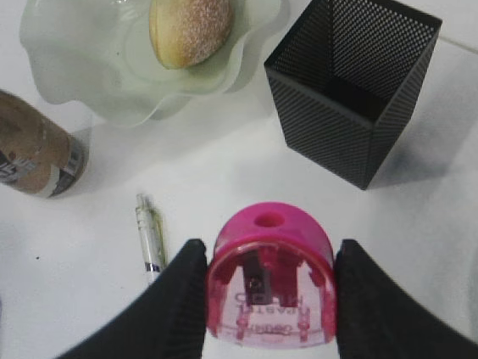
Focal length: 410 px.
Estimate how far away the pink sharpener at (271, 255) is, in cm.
11.7
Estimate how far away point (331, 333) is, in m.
0.115
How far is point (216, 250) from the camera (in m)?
0.110
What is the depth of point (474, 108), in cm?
31.8
